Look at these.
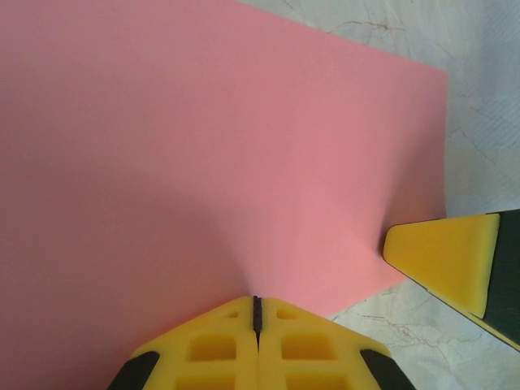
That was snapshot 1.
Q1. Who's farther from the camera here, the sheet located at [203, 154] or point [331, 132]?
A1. Point [331, 132] is the more distant one.

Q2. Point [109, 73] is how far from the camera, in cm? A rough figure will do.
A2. Point [109, 73] sits about 7cm away.

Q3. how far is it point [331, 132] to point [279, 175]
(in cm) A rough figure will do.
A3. About 3cm apart.

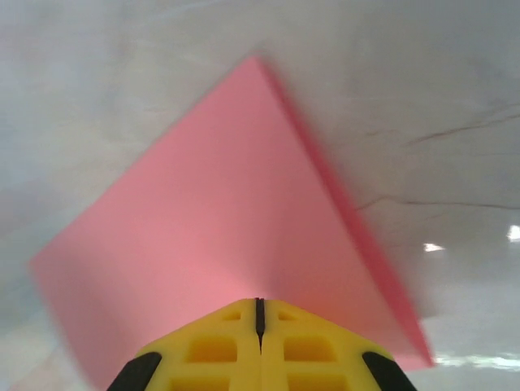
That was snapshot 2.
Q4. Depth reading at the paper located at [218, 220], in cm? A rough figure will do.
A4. Around 11cm.

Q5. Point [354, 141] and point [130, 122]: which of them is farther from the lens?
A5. point [130, 122]

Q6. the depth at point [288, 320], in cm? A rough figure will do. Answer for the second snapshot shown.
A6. It's 8cm away.

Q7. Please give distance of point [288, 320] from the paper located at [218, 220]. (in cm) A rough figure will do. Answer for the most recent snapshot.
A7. Just about 5cm.

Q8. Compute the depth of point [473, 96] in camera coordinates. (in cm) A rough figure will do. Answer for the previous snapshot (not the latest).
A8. Its depth is about 18cm.

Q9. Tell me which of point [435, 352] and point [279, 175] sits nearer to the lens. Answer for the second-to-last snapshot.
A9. Point [279, 175] is the nearer one.

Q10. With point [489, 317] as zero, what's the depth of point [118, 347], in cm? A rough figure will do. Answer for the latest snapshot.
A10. Approximately 10cm.

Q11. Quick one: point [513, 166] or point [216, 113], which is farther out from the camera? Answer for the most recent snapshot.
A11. Point [216, 113] is the more distant one.

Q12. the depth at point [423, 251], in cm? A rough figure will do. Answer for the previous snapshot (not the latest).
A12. Depth: 12cm.

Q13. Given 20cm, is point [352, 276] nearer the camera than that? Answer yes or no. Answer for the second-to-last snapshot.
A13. Yes

